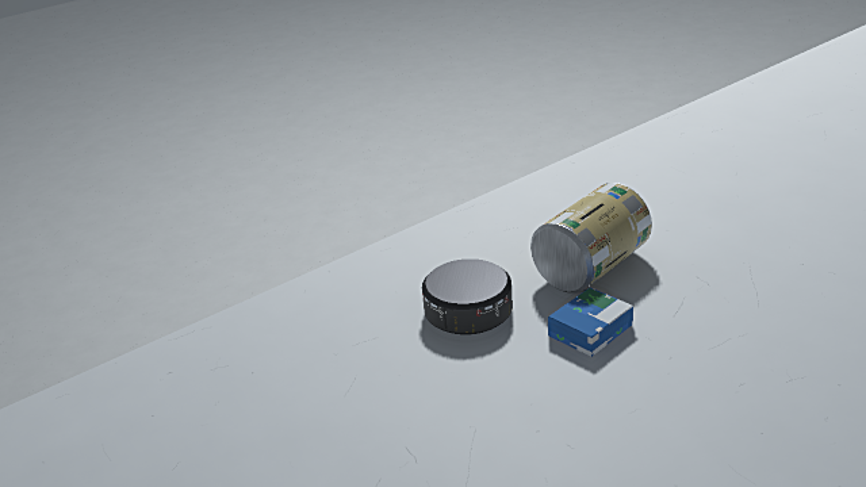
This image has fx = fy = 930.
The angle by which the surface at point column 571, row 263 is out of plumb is 0°.
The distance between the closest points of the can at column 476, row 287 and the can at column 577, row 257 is 36mm.
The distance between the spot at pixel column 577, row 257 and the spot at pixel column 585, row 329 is 83mm.
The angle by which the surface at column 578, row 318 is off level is 0°.
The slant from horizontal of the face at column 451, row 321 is 90°.
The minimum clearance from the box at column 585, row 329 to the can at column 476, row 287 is 44mm.
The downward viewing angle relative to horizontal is 31°.
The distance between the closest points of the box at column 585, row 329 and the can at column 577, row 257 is 6mm.
